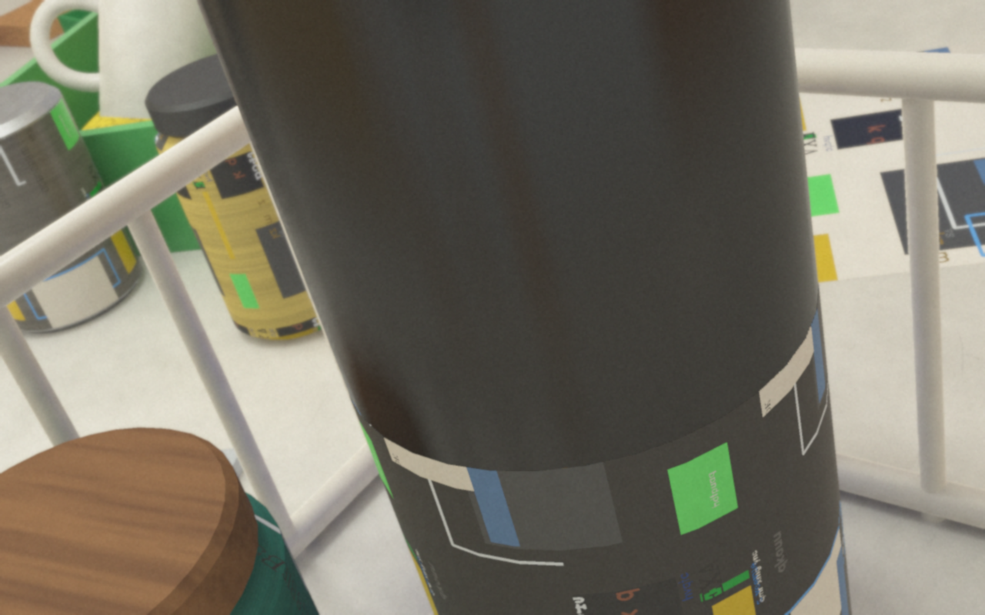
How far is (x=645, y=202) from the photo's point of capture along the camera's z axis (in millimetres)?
155

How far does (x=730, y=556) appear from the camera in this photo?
7.60 inches

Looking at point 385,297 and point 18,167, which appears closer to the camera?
point 385,297

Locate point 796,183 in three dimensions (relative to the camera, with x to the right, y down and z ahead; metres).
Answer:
(0.047, -0.019, 0.178)

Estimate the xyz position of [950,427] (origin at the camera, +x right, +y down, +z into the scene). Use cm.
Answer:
(15.3, 4.0, 38.3)

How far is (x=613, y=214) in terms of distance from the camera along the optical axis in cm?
15.4

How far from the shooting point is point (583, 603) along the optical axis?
0.636 ft

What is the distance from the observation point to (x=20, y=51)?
1065 mm

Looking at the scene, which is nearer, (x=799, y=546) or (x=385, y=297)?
(x=385, y=297)

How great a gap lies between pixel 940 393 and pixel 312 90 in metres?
0.236

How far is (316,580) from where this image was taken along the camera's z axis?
39.4 cm

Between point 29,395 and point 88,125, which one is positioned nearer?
point 29,395

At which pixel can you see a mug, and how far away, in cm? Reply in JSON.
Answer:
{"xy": [126, 48], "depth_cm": 62.2}

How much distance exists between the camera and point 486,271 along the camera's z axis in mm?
158

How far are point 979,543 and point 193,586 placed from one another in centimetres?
24.1

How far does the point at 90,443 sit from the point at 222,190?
0.248 metres

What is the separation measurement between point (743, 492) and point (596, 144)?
0.230ft

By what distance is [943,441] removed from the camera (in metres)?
0.335
